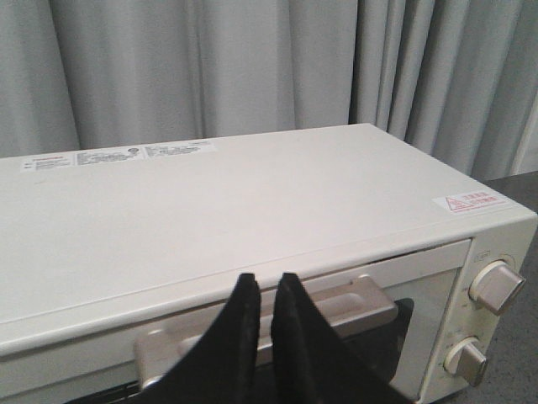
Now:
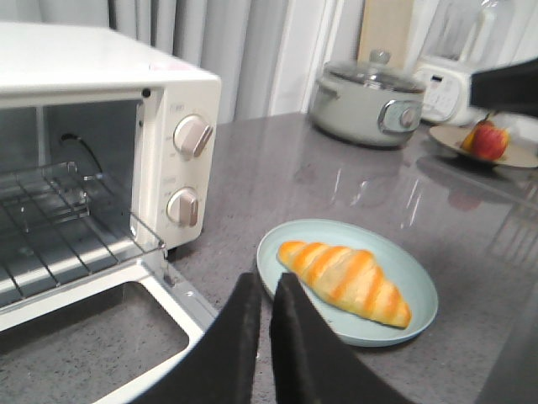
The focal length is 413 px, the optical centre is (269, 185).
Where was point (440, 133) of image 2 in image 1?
out of view
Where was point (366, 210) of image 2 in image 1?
out of view
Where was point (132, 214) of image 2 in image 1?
[403, 362]
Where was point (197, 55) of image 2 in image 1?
[437, 119]
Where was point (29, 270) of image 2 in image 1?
out of view
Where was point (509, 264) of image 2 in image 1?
out of view
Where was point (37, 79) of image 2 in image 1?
[346, 248]
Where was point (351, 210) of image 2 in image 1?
out of view
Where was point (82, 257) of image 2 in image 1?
out of view
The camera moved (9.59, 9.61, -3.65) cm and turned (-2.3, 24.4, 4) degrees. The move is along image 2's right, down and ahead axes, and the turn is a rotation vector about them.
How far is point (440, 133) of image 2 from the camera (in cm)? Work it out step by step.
Match in image 1: out of view, so can't triangulate
Depth by eye ≈ 102.7 cm
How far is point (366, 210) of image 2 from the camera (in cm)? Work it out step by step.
Match in image 1: out of view, so can't triangulate
Depth by eye ≈ 65.0 cm
